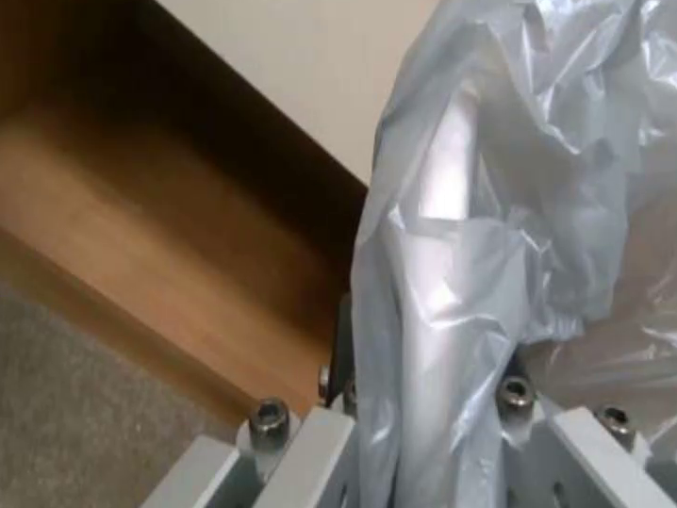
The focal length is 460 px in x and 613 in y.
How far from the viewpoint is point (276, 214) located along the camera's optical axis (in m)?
0.56

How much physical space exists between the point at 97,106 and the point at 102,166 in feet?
0.21

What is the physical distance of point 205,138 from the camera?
558 millimetres

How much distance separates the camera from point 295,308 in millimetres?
502

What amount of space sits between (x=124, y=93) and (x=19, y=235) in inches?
7.23

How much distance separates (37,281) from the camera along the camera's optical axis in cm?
41.2

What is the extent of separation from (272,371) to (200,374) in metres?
0.07

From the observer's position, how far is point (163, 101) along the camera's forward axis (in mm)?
550

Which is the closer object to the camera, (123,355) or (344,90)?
(344,90)

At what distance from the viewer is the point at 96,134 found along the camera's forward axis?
476 millimetres

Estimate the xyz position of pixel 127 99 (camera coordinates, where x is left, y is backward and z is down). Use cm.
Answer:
(22.8, -52.2, -12.6)

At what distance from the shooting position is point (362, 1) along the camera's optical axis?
0.802ft

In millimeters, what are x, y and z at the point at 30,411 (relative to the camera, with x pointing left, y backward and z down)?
(249, -385, 97)

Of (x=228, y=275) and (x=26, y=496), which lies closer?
(x=26, y=496)

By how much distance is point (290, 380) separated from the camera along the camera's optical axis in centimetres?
45.3

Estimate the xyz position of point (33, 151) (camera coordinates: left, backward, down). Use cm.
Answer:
(27.0, -42.8, -6.8)

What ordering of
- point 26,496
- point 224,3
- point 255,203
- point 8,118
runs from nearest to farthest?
point 224,3, point 26,496, point 8,118, point 255,203

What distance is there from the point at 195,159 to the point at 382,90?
0.33 meters

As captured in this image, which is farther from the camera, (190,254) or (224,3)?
(190,254)

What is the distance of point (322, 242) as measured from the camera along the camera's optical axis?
0.58 meters

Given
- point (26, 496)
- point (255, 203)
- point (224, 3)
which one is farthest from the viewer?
point (255, 203)

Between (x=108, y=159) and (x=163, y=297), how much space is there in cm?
12.6

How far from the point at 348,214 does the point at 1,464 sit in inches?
16.53
